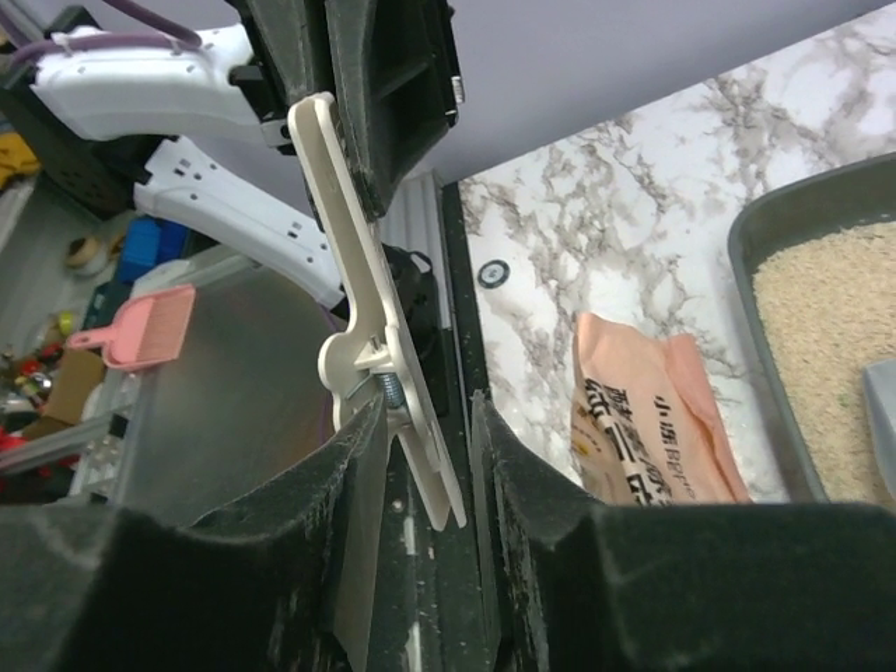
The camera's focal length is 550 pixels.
In the approach direction, what's the distance between the fingertips and the orange-pink bag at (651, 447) (metres)? Number only.
0.082
Left of the end effector or right of it, where's the orange-pink bag?
right
